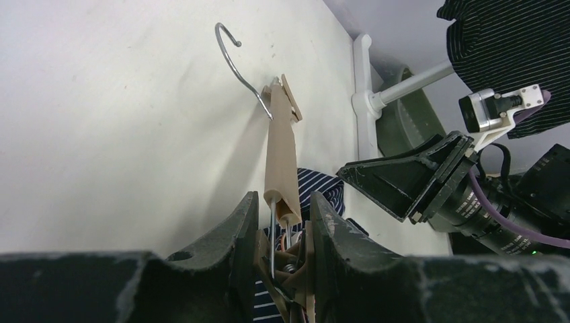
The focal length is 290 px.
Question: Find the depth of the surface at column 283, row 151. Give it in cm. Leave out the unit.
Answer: 18.2

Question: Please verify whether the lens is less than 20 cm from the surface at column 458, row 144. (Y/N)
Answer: N.

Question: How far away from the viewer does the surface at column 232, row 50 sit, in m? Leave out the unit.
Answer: 0.315

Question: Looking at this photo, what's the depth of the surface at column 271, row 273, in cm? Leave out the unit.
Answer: 11.5

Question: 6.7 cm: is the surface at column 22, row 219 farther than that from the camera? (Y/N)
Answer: Y.

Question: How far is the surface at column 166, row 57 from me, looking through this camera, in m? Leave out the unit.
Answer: 0.249

